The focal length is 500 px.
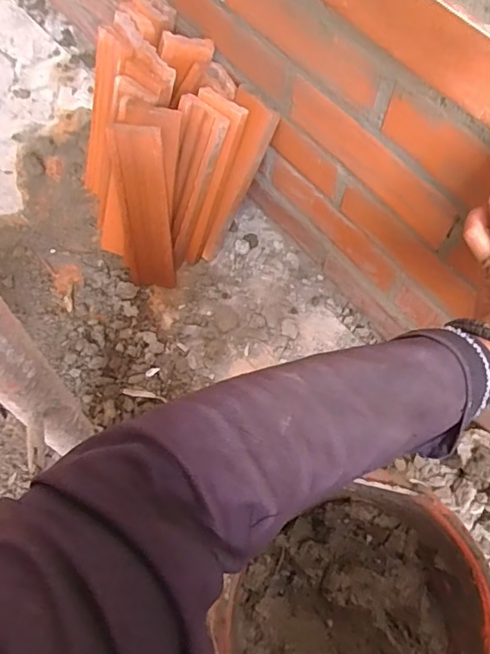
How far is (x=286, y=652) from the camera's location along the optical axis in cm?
42.8

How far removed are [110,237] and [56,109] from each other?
321 millimetres

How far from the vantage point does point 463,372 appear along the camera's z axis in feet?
0.90

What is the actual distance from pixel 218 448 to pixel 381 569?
1.172 feet

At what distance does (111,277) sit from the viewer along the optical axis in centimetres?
71.5

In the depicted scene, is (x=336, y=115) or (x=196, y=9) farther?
(x=196, y=9)

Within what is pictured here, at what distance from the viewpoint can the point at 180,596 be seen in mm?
174

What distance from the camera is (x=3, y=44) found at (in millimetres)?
930

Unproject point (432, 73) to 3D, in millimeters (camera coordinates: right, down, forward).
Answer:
(148, -201, 392)

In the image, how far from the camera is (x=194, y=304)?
711mm

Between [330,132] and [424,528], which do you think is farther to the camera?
[330,132]

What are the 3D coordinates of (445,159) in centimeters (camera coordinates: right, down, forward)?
(17.5, -14.5, 42.9)

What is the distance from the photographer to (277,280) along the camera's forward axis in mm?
727

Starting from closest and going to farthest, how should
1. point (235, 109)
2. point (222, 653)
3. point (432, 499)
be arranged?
point (222, 653)
point (432, 499)
point (235, 109)

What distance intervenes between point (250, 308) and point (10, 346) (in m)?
0.43

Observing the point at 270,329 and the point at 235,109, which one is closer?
the point at 235,109

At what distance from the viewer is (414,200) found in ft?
1.61

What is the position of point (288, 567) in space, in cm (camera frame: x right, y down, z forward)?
(4.3, 23.7, 48.5)

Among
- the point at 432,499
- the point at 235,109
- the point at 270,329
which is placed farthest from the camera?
the point at 270,329

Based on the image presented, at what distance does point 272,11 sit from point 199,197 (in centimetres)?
22.4

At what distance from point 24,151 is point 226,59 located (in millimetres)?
397

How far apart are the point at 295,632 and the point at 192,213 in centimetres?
49.2

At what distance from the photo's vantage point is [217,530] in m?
0.21
